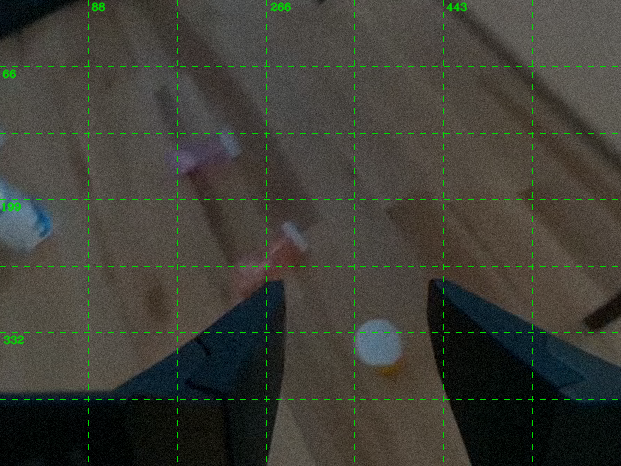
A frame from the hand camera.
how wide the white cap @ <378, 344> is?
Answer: 2.7 centimetres
